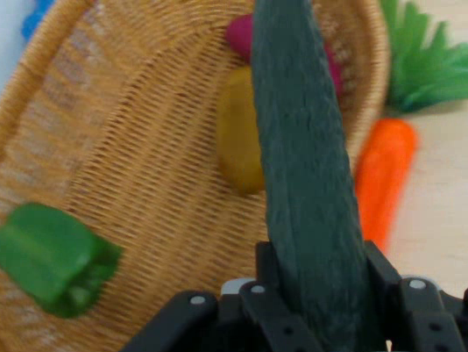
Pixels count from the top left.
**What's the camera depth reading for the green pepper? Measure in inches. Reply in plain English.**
It's 14.0 inches away.

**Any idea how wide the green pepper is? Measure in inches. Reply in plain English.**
roughly 2.3 inches

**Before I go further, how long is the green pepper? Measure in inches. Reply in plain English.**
I make the green pepper about 3.3 inches.

